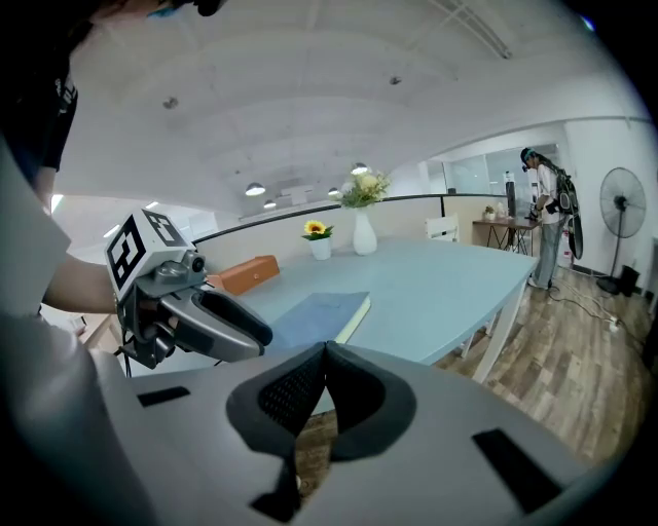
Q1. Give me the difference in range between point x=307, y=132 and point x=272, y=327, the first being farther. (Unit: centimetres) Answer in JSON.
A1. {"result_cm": 282.8}

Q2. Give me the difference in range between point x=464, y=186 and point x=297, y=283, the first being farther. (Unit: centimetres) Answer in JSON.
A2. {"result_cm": 205.4}

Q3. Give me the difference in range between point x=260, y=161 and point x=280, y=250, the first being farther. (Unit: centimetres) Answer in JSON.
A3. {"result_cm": 264.3}

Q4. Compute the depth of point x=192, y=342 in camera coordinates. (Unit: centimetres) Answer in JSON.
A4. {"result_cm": 9.5}

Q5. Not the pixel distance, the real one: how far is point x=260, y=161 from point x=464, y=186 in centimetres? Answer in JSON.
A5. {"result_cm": 500.1}

